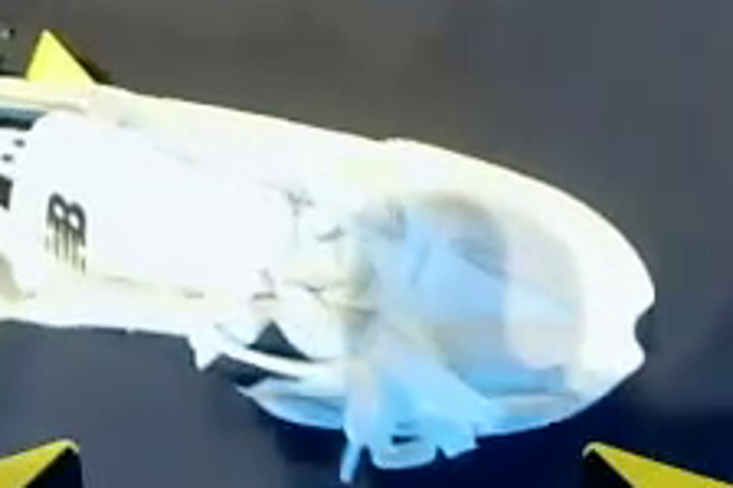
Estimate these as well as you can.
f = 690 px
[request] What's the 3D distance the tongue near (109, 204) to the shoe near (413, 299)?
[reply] 0.088m
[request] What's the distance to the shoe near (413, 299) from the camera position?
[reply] 0.192m
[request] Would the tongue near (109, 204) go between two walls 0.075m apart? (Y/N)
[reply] Y
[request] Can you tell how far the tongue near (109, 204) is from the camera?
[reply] 0.180m
